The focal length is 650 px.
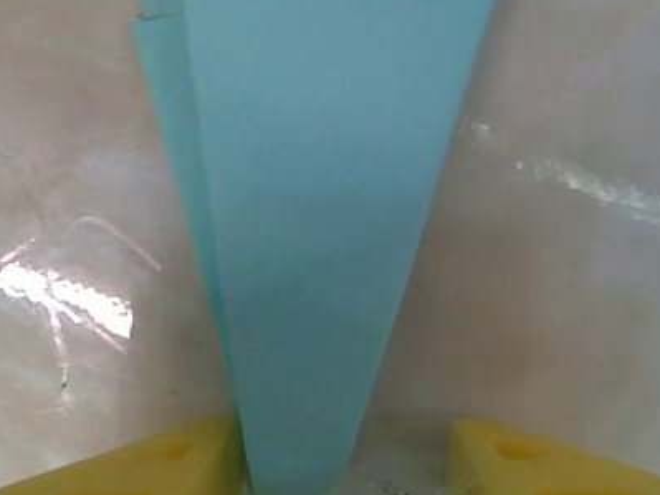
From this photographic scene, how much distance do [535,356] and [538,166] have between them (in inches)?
1.05

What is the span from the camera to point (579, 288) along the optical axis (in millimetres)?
89

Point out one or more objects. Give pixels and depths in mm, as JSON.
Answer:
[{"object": "slim pointed paper plane", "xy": [325, 129], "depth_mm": 75}]

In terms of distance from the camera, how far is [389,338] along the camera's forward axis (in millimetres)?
92

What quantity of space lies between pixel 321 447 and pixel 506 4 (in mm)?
63

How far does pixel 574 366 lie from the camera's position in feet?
0.300

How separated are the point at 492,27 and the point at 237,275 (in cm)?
4.5

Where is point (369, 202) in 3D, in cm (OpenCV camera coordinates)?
(0.5, -0.6, 8.0)

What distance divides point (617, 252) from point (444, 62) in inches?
1.42

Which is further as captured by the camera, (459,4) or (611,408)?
(611,408)

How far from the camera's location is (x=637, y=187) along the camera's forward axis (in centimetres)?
8.5

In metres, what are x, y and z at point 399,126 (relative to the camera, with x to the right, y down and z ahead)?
(0.008, -0.014, 0.077)

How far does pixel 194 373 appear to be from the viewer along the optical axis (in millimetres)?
94

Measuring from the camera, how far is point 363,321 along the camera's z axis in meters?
0.085

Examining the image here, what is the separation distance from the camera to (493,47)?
0.081 metres

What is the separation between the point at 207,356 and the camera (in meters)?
0.093
